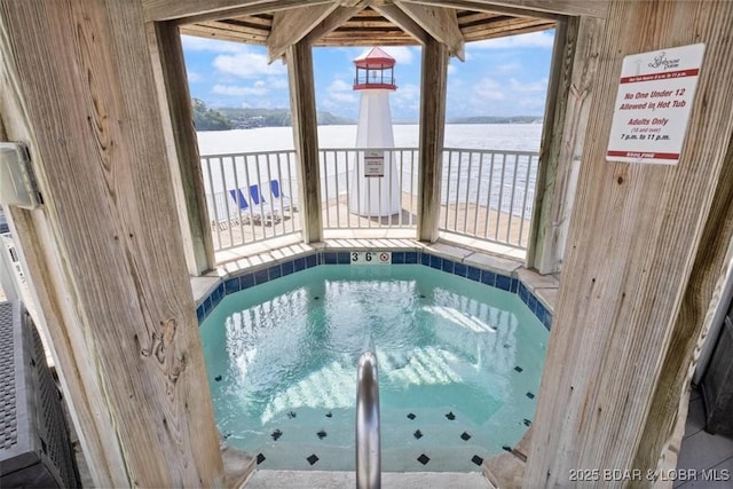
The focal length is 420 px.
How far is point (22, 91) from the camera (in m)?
1.516
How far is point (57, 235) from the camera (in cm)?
159.3
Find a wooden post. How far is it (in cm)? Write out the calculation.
Pixel: (564, 139)
Opposite edges: (543, 274), (582, 17)
Size in the image = sqrt((582 - 543)**2 + (274 - 17)**2) = 260 px
Real size ~ 229.4 cm
Depth = focal length * real size / size in the image = 420 * 229.4 / 260 = 370.6 cm
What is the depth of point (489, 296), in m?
4.231
